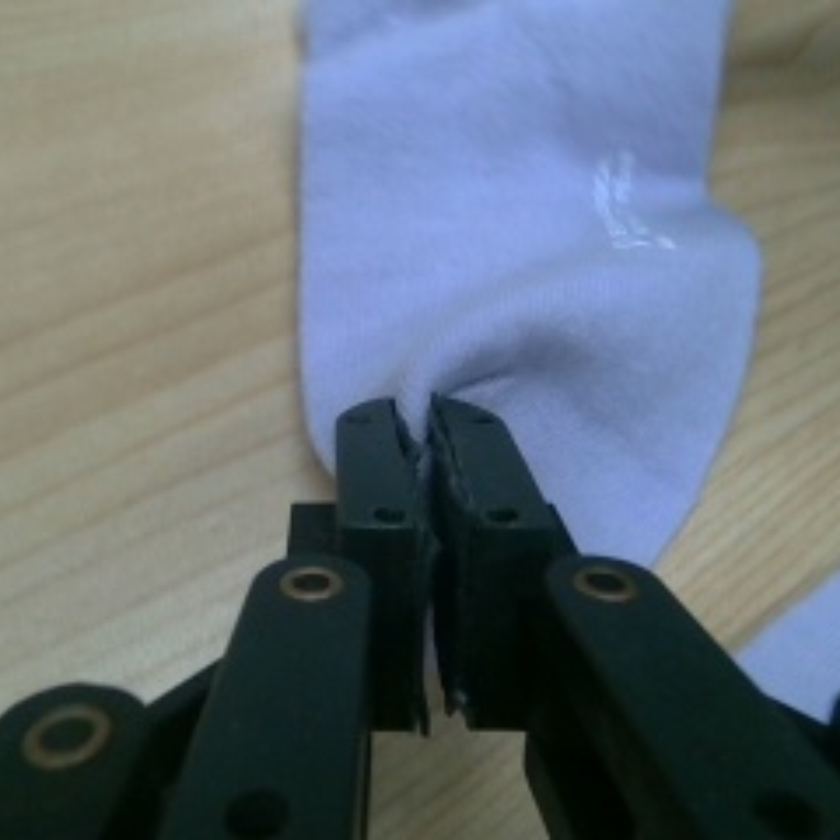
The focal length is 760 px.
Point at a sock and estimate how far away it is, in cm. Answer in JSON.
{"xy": [530, 264], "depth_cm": 13.2}
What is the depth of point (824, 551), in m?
0.124
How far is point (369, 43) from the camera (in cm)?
16.9
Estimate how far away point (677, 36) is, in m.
0.161
